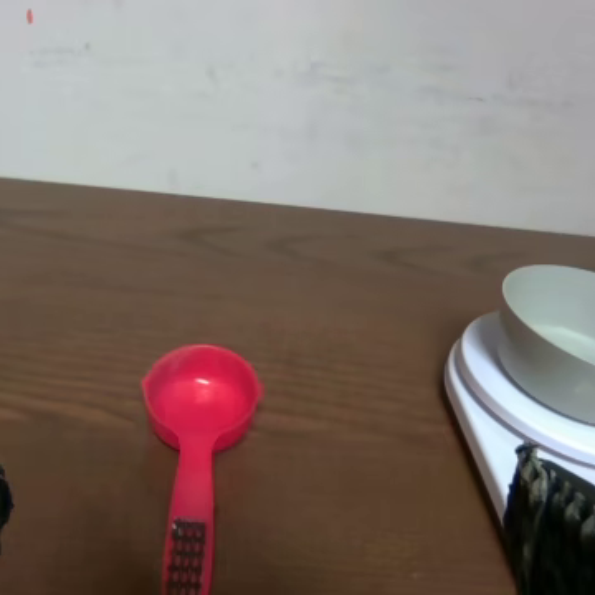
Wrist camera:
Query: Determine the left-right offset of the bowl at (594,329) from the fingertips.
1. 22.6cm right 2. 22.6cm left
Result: 1
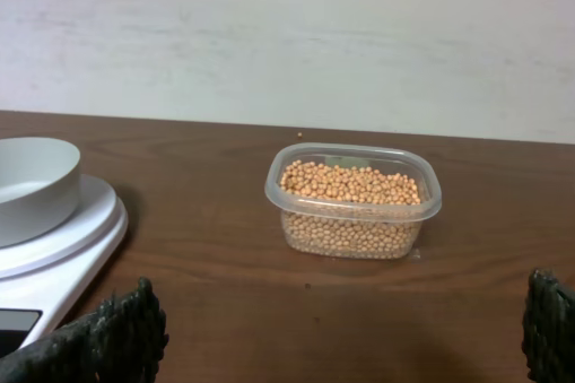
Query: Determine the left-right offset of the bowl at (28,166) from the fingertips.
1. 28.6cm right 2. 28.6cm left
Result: 2
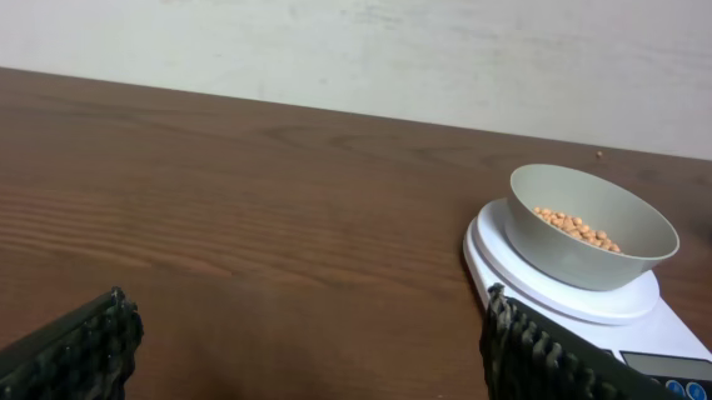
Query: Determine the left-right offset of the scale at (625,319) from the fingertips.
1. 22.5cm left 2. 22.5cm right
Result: 2
